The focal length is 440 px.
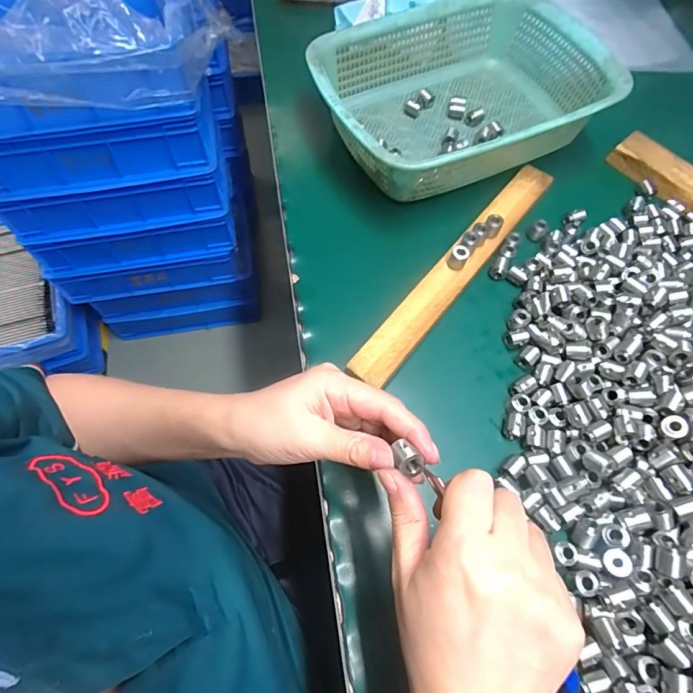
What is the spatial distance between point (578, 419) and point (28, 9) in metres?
0.786

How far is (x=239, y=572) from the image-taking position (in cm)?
26.7

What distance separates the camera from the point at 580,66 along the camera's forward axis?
0.522 meters

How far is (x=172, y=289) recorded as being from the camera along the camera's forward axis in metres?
1.063

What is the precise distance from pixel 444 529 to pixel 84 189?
0.844 metres

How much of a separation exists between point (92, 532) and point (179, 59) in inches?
25.23

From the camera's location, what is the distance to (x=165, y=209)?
0.849 metres

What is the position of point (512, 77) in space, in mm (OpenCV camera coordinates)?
(209, -338, 568)

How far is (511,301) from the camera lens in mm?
420

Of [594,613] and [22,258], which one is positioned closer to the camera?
[594,613]

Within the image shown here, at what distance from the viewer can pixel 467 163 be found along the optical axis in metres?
0.442

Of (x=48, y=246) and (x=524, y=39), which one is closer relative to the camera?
(x=524, y=39)

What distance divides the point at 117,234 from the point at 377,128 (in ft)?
1.999

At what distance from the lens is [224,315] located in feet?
3.993

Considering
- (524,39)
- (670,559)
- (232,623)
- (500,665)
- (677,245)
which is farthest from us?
(524,39)

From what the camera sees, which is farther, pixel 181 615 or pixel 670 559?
pixel 670 559

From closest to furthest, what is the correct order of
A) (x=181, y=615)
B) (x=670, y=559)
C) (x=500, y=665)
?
(x=500, y=665) → (x=181, y=615) → (x=670, y=559)

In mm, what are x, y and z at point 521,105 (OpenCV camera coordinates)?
(212, -292, 546)

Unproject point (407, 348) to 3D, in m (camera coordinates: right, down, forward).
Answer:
(0.052, 0.003, 0.376)

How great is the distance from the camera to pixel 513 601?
7.48 inches

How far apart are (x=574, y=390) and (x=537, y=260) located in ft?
0.444

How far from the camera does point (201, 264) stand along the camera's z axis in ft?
3.295

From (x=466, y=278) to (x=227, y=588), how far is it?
12.54 inches
